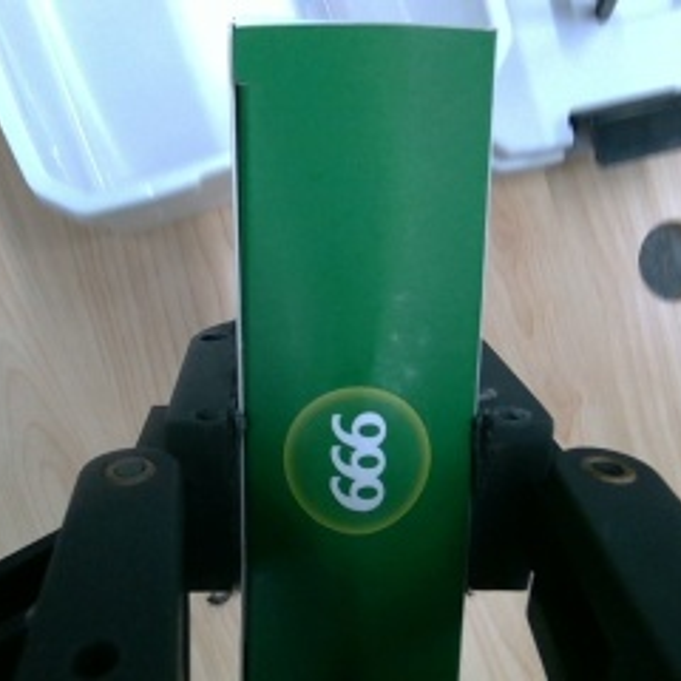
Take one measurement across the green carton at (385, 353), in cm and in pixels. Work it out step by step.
True size ≈ 2.9 cm
Endpoints: (242, 353), (478, 353)
Apparent size = 478 − 242 = 236 px
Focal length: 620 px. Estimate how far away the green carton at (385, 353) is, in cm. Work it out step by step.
Depth = focal length × true size / apparent size = 620 × 2.9 / 236 = 7.6 cm
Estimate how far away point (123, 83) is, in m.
0.320
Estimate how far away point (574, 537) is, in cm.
6.6
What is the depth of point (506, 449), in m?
0.077
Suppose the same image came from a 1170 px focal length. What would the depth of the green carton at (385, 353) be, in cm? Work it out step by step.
Depth = focal length × true size / apparent size = 1170 × 2.9 / 236 = 14.4 cm
